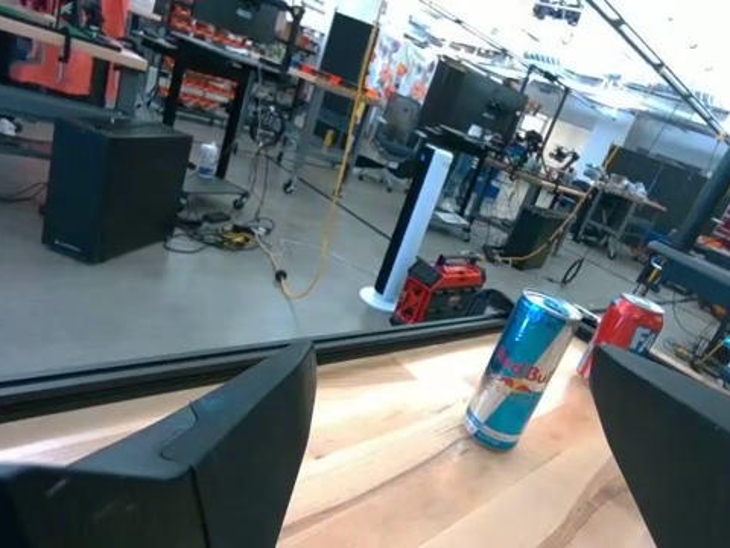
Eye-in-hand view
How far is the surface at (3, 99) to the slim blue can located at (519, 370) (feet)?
Best guess: 8.3 ft.
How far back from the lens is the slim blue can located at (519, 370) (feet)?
The slim blue can located at (519, 370) sits about 1.3 ft away.
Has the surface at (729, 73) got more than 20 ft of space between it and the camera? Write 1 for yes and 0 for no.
0
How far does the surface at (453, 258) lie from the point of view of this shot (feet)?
The camera is 8.4 ft from the surface at (453, 258).
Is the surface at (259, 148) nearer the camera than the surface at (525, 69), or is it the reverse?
Closer: the surface at (259, 148)
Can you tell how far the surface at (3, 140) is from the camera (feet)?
It's roughly 8.1 ft from the lens.
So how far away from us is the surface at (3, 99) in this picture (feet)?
It's about 7.1 ft away.
